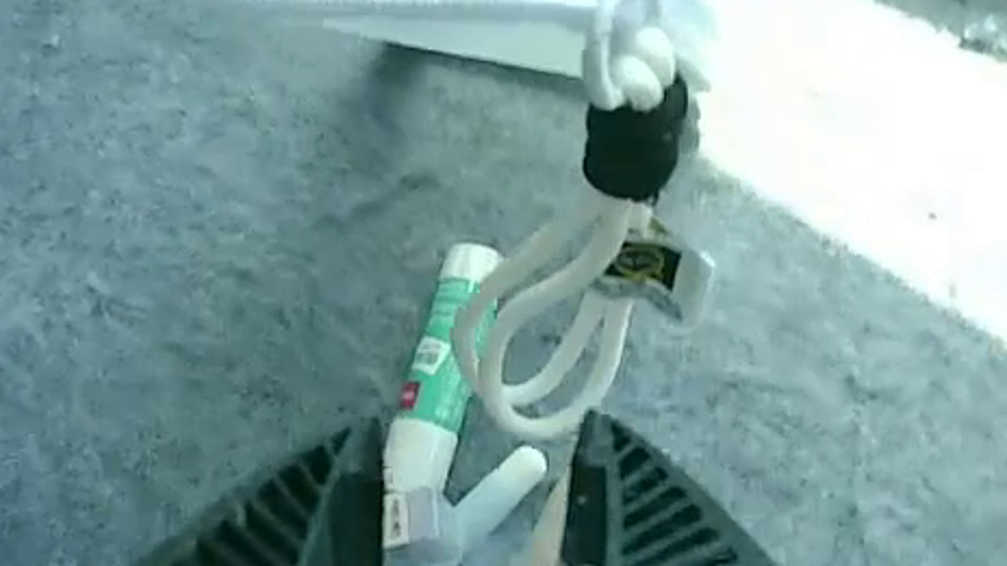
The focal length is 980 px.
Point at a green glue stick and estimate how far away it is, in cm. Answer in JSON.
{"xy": [419, 447], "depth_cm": 27.3}
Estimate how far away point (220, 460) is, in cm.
29.6
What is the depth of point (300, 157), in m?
0.35
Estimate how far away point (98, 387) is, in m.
0.31
